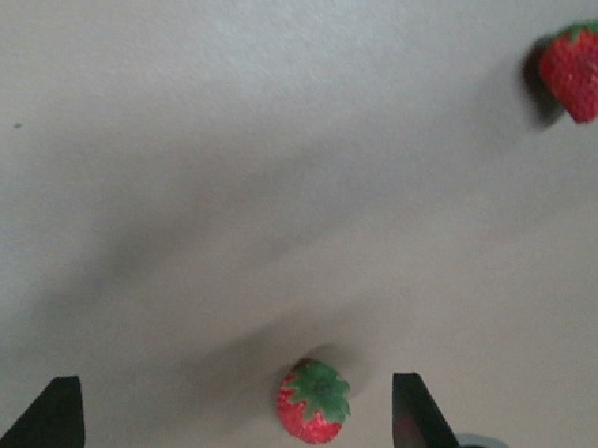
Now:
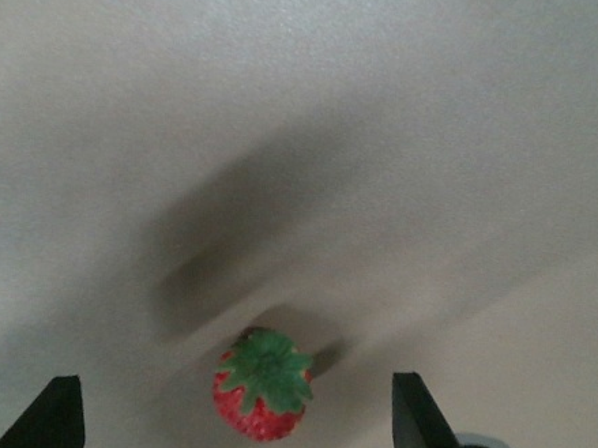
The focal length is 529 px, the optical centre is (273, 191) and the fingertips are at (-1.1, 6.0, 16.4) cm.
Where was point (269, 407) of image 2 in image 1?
[323, 418]
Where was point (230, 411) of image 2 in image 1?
[293, 419]
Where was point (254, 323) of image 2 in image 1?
[307, 355]
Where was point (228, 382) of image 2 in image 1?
[293, 397]
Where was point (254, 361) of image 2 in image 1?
[312, 383]
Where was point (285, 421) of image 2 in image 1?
[333, 429]
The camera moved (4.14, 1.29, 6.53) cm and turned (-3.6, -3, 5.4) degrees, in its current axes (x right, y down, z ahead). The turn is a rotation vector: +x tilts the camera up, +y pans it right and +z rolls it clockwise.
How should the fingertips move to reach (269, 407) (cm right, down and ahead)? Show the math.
In image 1: (323, 418)
Lens distortion: small
With the camera's turn undone = (323, 418) rotated by (3.6, 3, -5.4) degrees = (369, 374)
Shift in x = 369 - 269 = 100 px
Pixels from centre = 369 - 273 = 96 px
Depth = (focal length * move right - pixels from centre * move ahead) / shift = (529 * 4.14 - 96 * 6.53) / 100 = (2190.06 - 626.88) / 100 = 1563.18 / 100 = 15.6 cm
Right of the camera = (x - centre x) * depth / focal length = (269 - 273) * 15.6 / 529 = -0.1 cm
Down from the camera = (y - centre y) * depth / focal length = (407 - 191) * 15.6 / 529 = 6.4 cm
From the fingertips = (right, down, depth) - fingertips = (-0.1, 6.4, 15.6) - (-1.1, 6.0, 16.4) = (1.0, 0.4, -0.8) cm
Is that point where the fingertips would close? yes
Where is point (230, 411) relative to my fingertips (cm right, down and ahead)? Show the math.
In image 1: (293, 419)
Lens distortion: small
With the camera's turn undone = (293, 419) rotated by (3.6, 3, -5.4) degrees = (339, 377)
Shift in x = 339 - 230 = 109 px
Pixels from centre = 339 - 273 = 66 px
Depth = (focal length * move right - pixels from centre * move ahead) / shift = (529 * 4.14 - 66 * 6.53) / 109 = (2190.06 - 430.98) / 109 = 1759.08 / 109 = 16.1 cm
Right of the camera = (x - centre x) * depth / focal length = (230 - 273) * 16.1 / 529 = -1.3 cm
Down from the camera = (y - centre y) * depth / focal length = (411 - 191) * 16.1 / 529 = 6.7 cm
From the fingertips = (right, down, depth) - fingertips = (-1.3, 6.7, 16.1) - (-1.1, 6.0, 16.4) = (-0.2, 0.7, -0.3) cm
Is that point where the fingertips would close? yes
